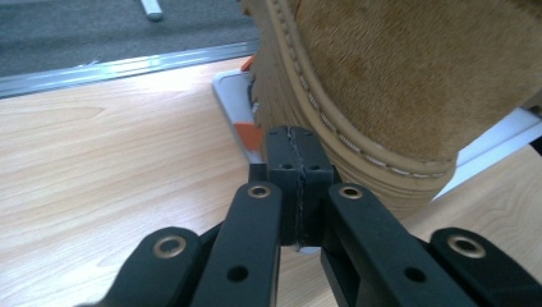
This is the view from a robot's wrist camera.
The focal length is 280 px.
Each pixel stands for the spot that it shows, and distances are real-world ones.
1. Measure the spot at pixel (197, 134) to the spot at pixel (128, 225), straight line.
About 12.5cm.
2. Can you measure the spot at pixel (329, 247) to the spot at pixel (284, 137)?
They're about 4.5cm apart.
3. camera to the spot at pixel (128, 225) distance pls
Close to 26.7cm.
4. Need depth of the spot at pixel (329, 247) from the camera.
Its depth is about 8.3cm.
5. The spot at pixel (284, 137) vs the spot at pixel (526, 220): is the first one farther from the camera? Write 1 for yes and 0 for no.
0
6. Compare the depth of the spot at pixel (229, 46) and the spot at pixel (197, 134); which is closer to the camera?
I'd say the spot at pixel (197, 134).
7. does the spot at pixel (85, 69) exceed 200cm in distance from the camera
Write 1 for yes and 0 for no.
0
